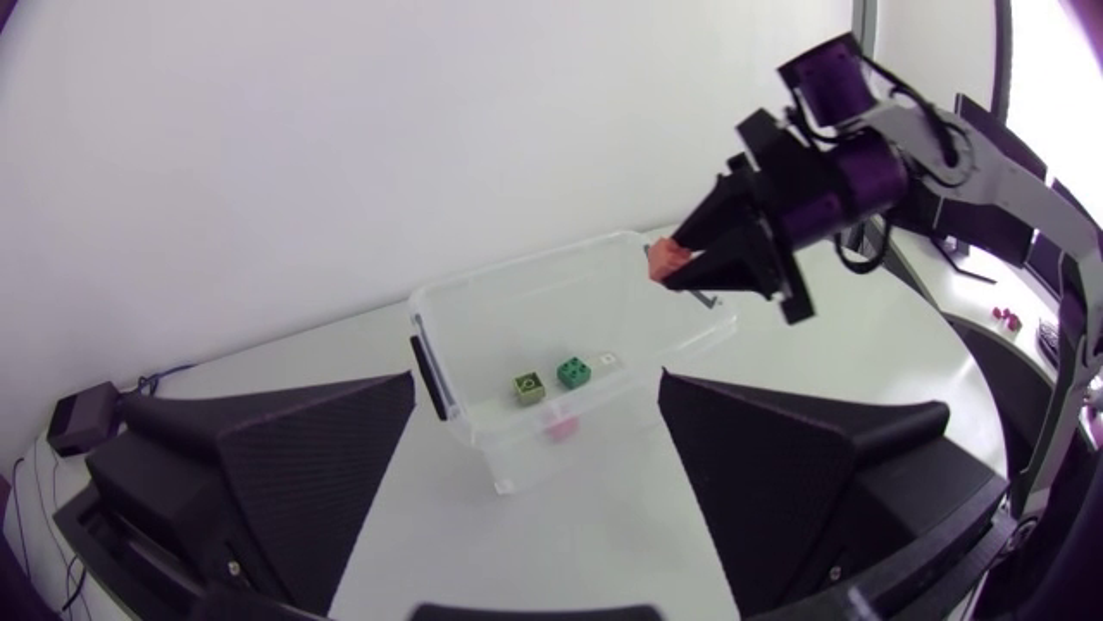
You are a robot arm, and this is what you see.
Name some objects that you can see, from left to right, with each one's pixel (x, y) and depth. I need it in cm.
green die: [528, 388]; 47.3 cm
clear plastic container: [536, 363]; 50.6 cm
green die: [574, 373]; 48.7 cm

